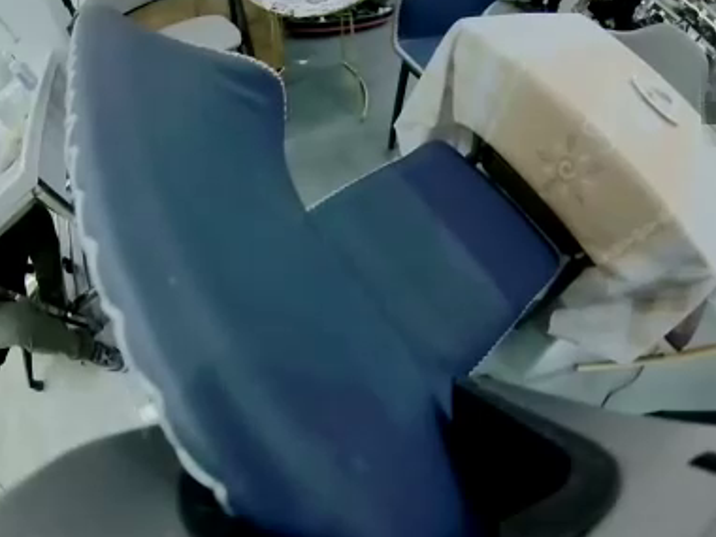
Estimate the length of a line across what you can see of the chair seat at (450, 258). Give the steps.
Real span ~ 36.6 cm
Endpoints: (381, 170), (508, 331)
Span in pixels = sqrt((508 - 381)**2 + (331 - 170)**2) = 205 px
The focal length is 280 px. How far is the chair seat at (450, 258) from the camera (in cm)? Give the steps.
Depth = focal length * real span / span in pixels = 280 * 36.6 / 205 = 50.0 cm
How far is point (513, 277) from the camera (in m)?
0.48
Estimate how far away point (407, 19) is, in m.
0.63
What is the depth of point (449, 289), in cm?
43.9
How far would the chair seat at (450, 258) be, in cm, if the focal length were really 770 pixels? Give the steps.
Depth = focal length * real span / span in pixels = 770 * 36.6 / 205 = 137.5 cm
